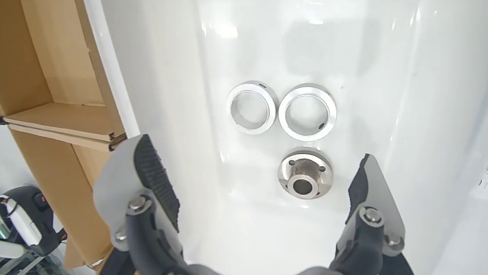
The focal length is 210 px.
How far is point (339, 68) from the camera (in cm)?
17.0
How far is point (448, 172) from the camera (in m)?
0.175
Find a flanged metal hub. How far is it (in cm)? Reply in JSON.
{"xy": [306, 178], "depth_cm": 19.7}
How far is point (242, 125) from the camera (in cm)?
20.7
